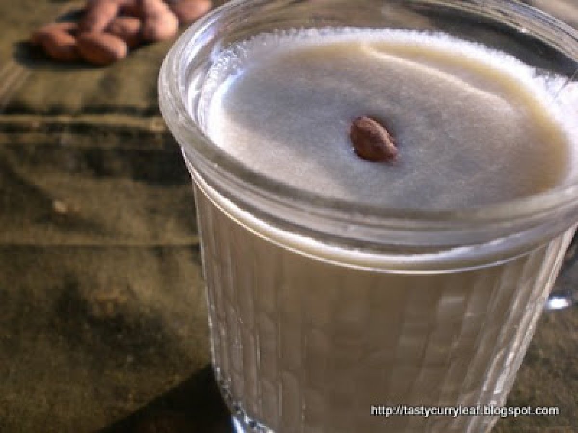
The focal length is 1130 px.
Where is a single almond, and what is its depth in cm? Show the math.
Position in the image: (101, 48)
Opposite edges: (78, 44), (127, 52)
Span in pixels = √((127 - 78)² + (52 - 44)²) = 50 px
Physical span ≈ 2.0 cm
Depth = focal length × physical span / span in pixels = 1130 × 2.0 / 50 = 45.2 cm
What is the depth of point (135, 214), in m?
0.375
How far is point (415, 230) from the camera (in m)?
0.246
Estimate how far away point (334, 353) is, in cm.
27.8
